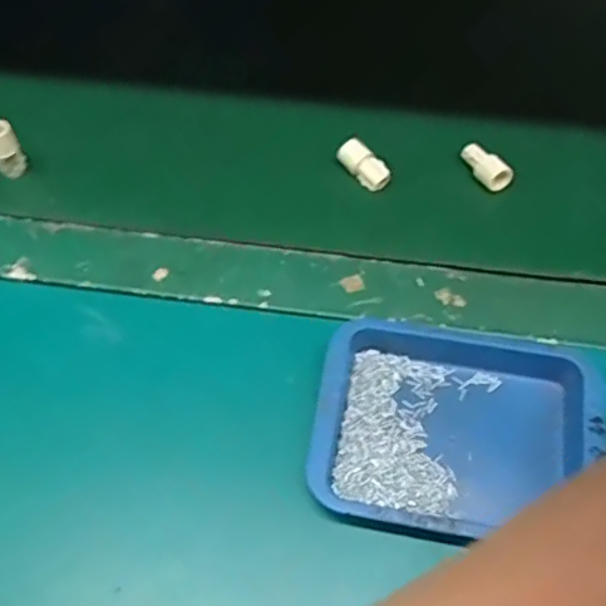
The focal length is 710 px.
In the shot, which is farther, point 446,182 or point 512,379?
point 446,182

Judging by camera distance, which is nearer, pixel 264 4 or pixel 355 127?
pixel 355 127

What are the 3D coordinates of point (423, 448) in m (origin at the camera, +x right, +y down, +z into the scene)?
(0.069, 0.084, 0.406)

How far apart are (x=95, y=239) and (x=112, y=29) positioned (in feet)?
1.310

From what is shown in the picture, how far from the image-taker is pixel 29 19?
0.799m

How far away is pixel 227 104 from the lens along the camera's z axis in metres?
0.600

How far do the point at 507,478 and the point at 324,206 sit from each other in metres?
0.275

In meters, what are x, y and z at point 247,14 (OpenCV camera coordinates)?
(-0.058, -0.305, 0.754)

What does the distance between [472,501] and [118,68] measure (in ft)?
2.070

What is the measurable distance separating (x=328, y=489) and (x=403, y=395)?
0.259ft

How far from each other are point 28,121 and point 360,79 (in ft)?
1.080

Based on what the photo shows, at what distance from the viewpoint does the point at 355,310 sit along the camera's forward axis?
45.8 cm

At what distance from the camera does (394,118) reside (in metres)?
0.554

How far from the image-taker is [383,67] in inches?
28.13

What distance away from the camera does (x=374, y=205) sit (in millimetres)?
566

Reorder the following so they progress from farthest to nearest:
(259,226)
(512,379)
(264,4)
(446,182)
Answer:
1. (264,4)
2. (259,226)
3. (446,182)
4. (512,379)

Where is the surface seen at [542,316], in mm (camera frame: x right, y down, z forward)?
(153, 9, 453)

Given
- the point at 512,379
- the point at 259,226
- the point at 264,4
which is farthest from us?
the point at 264,4

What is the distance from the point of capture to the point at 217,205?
0.605 m

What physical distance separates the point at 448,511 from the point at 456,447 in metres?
0.038

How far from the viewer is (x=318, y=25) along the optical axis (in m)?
0.733

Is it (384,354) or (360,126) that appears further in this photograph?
(360,126)

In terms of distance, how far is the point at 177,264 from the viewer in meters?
0.477
